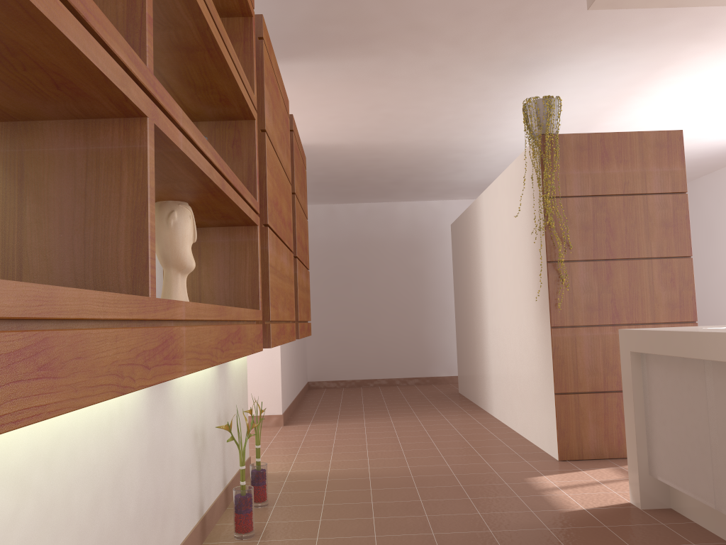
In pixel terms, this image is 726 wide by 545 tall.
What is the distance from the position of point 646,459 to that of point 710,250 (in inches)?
226

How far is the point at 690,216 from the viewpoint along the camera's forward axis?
804 centimetres

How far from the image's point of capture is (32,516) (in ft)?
4.15

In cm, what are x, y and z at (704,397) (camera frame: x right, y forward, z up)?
(127, 234, -46)

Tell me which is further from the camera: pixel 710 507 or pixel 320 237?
pixel 320 237

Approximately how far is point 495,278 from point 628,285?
1.54m

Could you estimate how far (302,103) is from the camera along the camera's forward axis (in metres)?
4.65

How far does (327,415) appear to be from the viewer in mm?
5980

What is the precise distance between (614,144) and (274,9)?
2207 millimetres

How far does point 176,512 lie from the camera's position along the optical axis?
2.25m

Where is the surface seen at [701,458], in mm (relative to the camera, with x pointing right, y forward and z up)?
(1276, 2370, -699)

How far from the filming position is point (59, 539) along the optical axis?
137 cm

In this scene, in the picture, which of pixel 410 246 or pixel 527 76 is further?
pixel 410 246

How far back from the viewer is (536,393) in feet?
13.8

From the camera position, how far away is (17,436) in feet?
4.01

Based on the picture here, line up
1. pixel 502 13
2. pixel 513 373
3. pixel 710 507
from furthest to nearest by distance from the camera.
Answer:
pixel 513 373 → pixel 502 13 → pixel 710 507

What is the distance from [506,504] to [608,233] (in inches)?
72.0

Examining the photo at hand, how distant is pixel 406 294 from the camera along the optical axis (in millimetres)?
8560

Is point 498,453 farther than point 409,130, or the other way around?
point 409,130

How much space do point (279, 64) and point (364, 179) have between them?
332cm

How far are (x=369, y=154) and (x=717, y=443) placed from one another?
14.5 ft

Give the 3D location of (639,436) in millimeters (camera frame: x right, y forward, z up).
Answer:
(1240, 2823, -737)

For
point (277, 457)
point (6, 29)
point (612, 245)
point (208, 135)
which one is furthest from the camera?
point (277, 457)
